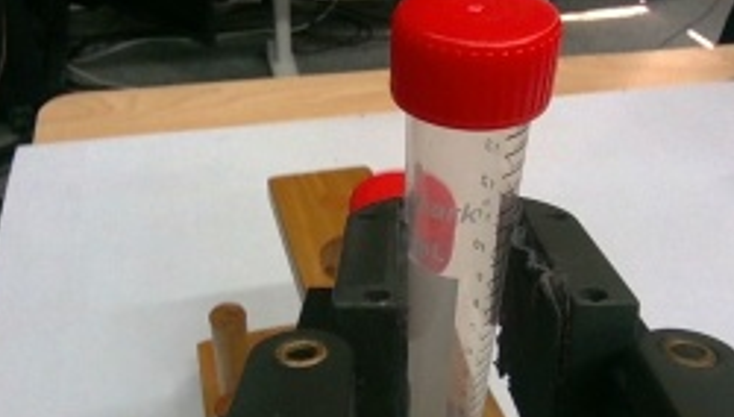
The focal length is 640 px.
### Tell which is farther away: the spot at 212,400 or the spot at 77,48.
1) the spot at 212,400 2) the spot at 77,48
2

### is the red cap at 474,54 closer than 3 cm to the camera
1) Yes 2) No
2

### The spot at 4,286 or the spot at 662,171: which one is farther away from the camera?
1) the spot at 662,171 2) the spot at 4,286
1

